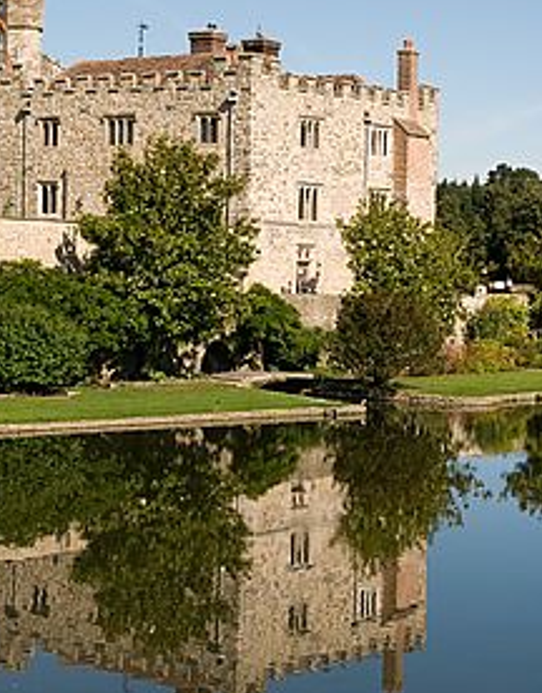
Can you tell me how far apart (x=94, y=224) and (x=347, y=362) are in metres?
7.04

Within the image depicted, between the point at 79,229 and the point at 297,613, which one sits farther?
the point at 79,229

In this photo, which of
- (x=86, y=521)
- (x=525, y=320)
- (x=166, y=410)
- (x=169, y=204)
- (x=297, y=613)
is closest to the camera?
(x=297, y=613)

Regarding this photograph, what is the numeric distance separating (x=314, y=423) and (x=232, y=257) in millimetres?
6714

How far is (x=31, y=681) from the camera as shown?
14.2 meters

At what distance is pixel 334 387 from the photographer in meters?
40.0

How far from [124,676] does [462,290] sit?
30.9 meters

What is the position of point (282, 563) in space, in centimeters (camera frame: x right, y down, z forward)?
(13, 251, 1948)

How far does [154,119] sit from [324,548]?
2554 centimetres

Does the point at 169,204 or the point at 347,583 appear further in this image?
the point at 169,204

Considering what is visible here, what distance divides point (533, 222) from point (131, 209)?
38468 millimetres

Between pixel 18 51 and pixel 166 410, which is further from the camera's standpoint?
pixel 18 51

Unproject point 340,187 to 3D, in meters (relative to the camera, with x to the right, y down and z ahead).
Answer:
(1.90, -4.40, 46.01)

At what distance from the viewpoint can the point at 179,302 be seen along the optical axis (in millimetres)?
38576

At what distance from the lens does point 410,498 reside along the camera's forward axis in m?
24.5

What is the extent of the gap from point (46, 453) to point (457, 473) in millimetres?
6753

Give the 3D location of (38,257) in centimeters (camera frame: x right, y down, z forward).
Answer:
(-558, -214, 4002)

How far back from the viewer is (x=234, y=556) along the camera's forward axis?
1979 centimetres

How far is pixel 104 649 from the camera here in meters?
15.3

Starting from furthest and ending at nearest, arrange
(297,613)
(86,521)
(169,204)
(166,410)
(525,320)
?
(525,320), (169,204), (166,410), (86,521), (297,613)

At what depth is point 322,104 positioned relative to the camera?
45322 mm

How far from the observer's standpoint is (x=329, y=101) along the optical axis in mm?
45542

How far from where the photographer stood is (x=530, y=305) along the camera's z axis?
5191 centimetres
